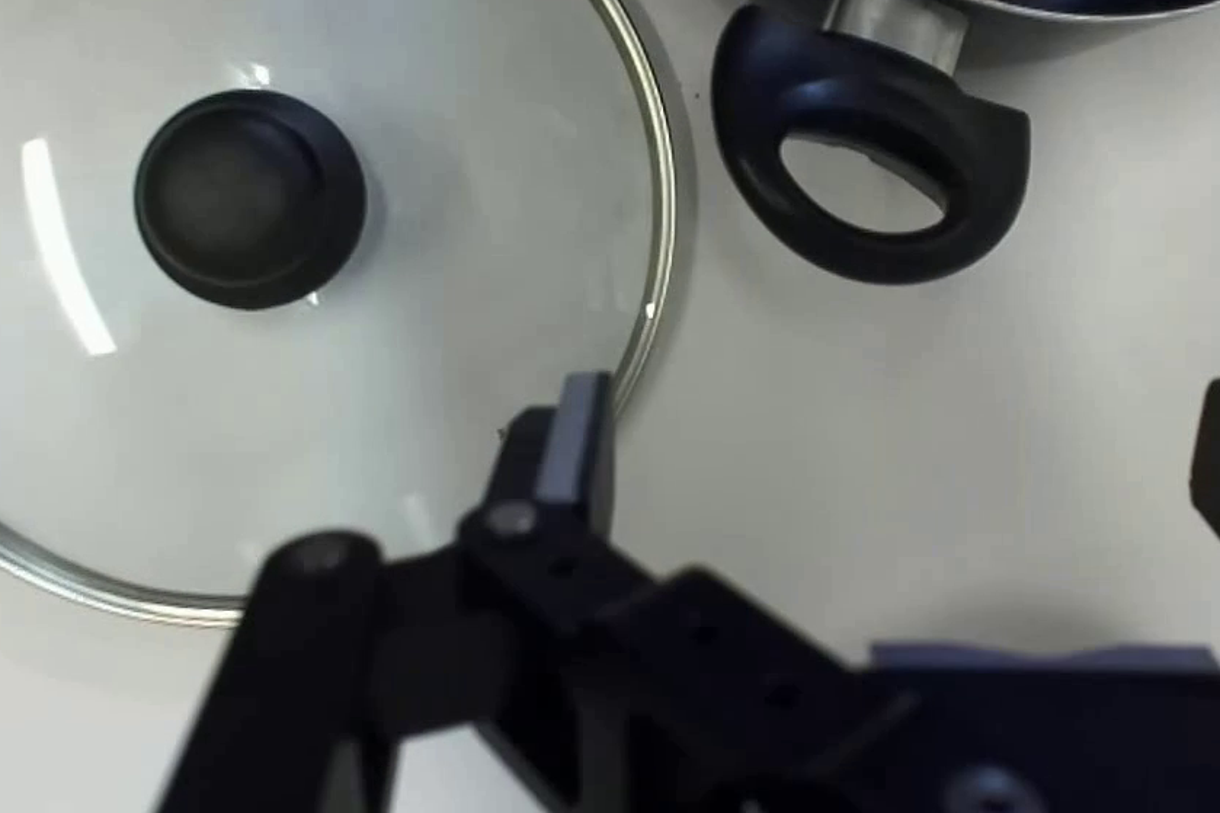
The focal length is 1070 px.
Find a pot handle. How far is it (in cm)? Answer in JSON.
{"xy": [874, 150], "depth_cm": 25.9}
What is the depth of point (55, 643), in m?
0.318
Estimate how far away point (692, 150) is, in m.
0.350
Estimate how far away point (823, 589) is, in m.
0.367
